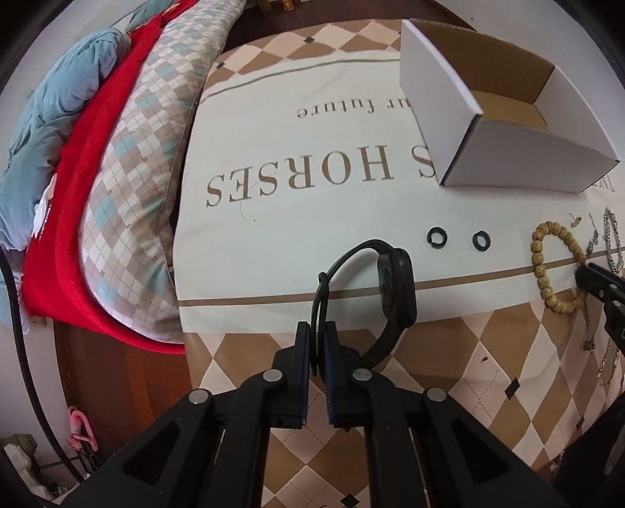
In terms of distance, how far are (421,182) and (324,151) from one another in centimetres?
7.3

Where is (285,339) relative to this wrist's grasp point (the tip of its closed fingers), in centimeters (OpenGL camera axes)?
(-1.8, -1.2, -1.3)

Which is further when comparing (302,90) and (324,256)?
(302,90)

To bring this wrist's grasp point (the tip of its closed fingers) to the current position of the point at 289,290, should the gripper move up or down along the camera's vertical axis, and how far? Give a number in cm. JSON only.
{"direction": "up", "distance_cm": 1.9}

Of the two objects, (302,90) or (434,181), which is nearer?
(434,181)

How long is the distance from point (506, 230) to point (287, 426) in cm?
17.6

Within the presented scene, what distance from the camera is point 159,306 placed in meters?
0.22

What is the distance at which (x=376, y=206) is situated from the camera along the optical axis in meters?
0.15

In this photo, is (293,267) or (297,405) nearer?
(297,405)

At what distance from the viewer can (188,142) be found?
0.903 feet

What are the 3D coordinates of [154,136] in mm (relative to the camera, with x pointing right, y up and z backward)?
(-204, 165, -223)

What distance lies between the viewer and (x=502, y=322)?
0.12m

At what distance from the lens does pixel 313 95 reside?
0.575 feet

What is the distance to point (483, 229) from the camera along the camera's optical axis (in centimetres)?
13.2

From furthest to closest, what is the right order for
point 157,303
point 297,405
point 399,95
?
point 157,303, point 399,95, point 297,405

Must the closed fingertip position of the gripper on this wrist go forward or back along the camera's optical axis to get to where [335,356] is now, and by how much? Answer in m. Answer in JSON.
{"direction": "back", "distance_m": 0.040}

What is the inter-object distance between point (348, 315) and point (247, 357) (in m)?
0.07

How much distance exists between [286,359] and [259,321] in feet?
0.20

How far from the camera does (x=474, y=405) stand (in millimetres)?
113

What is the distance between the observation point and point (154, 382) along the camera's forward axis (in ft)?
2.29

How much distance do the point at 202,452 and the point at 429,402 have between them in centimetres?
7.1

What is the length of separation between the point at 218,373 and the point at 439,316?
15.2 cm

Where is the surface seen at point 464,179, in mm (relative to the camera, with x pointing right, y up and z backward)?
(99, 56, -128)

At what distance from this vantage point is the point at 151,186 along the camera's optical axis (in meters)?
0.22

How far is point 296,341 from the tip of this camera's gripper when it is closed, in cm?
2.8

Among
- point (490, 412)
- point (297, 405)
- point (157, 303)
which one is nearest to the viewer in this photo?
point (297, 405)

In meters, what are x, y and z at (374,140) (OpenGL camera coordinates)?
(0.044, 0.093, -0.157)
